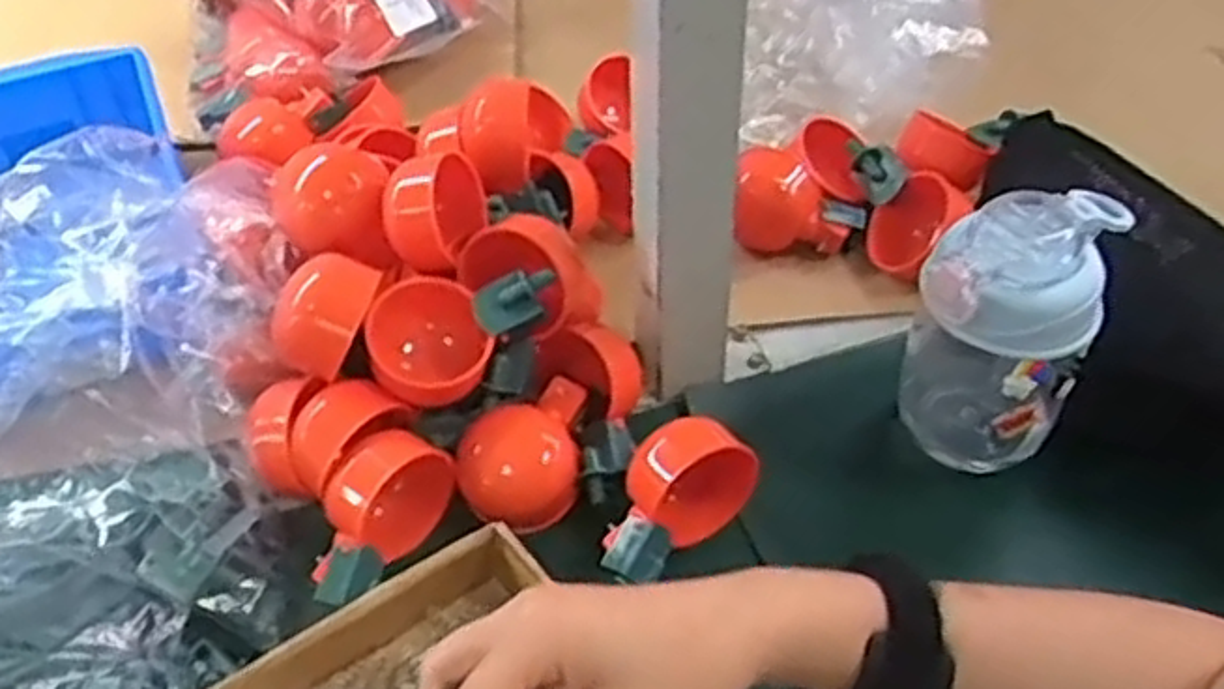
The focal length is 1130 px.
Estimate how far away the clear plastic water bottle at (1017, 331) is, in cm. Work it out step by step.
Edge pixels: (1048, 192), (958, 471)
True size ~ 14.8 cm
Size in pixels = sqrt((1048 - 958)**2 + (471 - 192)**2) = 293 px
Depth = focal length * true size / size in pixels = 1130 * 14.8 / 293 = 57.1 cm
